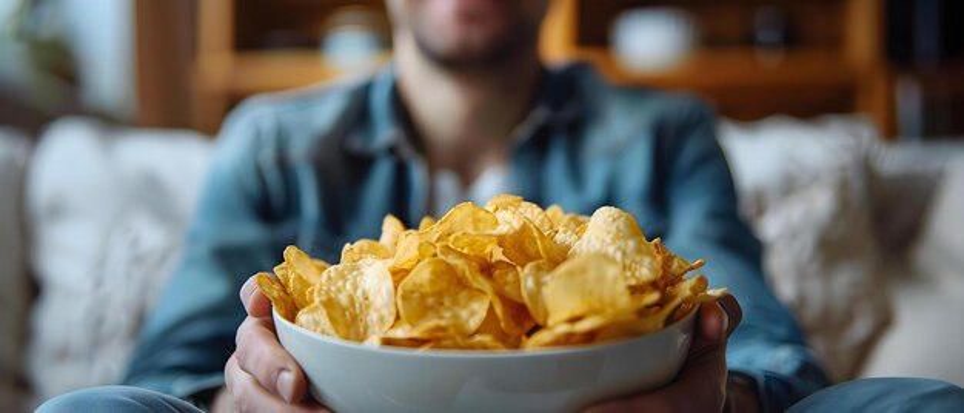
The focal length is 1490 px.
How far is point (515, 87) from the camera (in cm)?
144.4
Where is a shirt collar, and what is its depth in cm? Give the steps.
Location: (394, 131)
Endpoints: (348, 137), (579, 97)
Apparent size = sqrt((579 - 348)**2 + (137 - 97)**2) = 234 px
Physical size ~ 22.5 cm
Distance = focal length * physical size / apparent size = 1490 * 22.5 / 234 = 143.3 cm
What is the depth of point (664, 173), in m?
1.398
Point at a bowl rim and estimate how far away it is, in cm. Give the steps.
Location: (487, 353)
Endpoints: (277, 322), (690, 332)
Apparent size = sqrt((690 - 277)**2 + (332 - 322)**2) = 413 px
Physical size ~ 22.5 cm
Distance = focal length * physical size / apparent size = 1490 * 22.5 / 413 = 81.2 cm
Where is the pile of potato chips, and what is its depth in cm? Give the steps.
Location: (493, 279)
Endpoints: (262, 288), (706, 279)
Apparent size = sqrt((706 - 262)**2 + (288 - 279)**2) = 444 px
Physical size ~ 25.1 cm
Distance = focal length * physical size / apparent size = 1490 * 25.1 / 444 = 84.2 cm
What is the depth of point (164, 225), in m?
1.528
